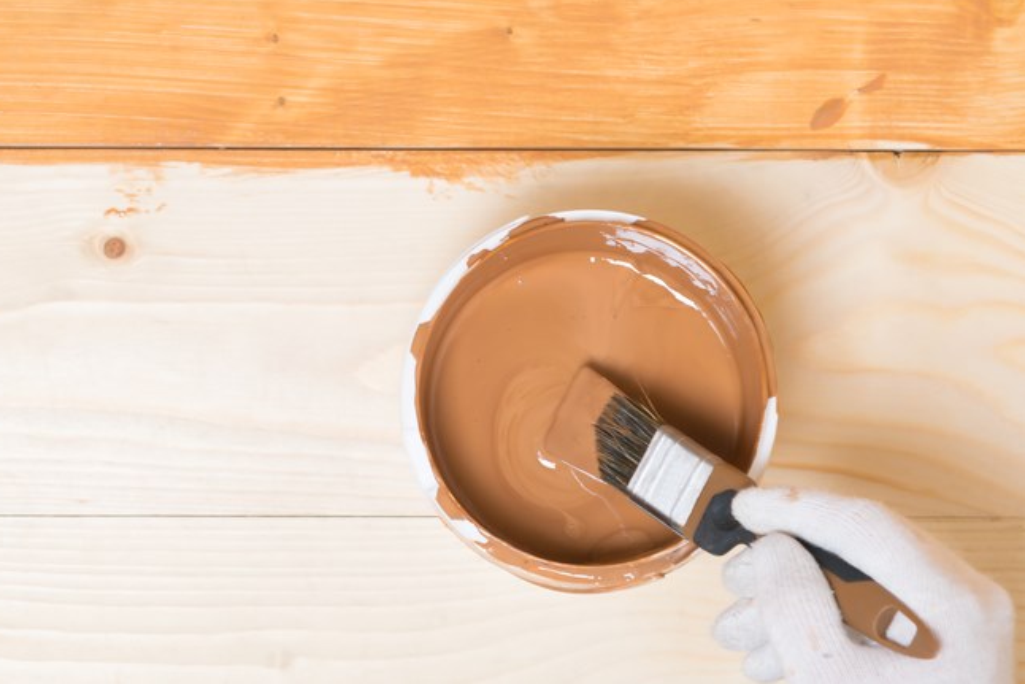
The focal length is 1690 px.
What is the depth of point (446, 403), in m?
0.831
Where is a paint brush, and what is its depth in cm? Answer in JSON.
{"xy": [710, 507], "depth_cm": 77.0}
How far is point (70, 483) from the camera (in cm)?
85.9
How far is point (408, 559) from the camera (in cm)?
86.3
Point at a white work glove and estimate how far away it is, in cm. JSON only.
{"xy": [814, 618], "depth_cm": 74.2}
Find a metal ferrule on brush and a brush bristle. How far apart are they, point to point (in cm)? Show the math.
Metal ferrule on brush: at (671, 476), depth: about 78.1 cm
Brush bristle: at (622, 438), depth: about 79.8 cm
Gap across the image: about 2.6 cm
Depth gap = 79.8 - 78.1 = 1.7 cm
Distance = sqrt(gap across the image^2 + depth gap^2) = sqrt(2.6^2 + 1.7^2) = 3.1 cm
